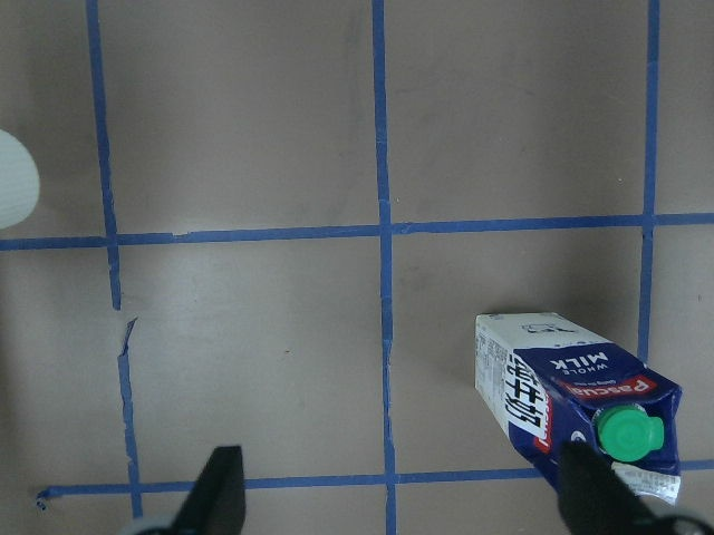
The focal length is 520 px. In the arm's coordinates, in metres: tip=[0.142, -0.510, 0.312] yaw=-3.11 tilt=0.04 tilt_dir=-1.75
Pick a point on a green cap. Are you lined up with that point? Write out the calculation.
Green cap: pixel (630, 434)
Spot straight below the gripper: (370, 306)
Gap right in the picture ≈ 0.140 m
Gap up in the picture ≈ -0.048 m
Picture right, in the arm's axes = (cos(yaw), sin(yaw)) = (cos(-3.11), sin(-3.11)) = (-1.000, -0.032)
Picture up, in the arm's axes = (-sin(yaw), cos(yaw)) = (0.032, -1.000)
Move = gap right * picture right + gap up * picture up = 0.140 * (-1.000, -0.032) + (-0.048) * (0.032, -1.000) = (-0.142, 0.044) m
New position = tip + move = (0.142, -0.510) + (-0.142, 0.044) = (0.000, -0.466) m
Length of the move = sqrt((-0.142)^2 + 0.044^2) = 0.149 m
Lined up (within 0.02 m)? 0.149 >= 0.02, so no
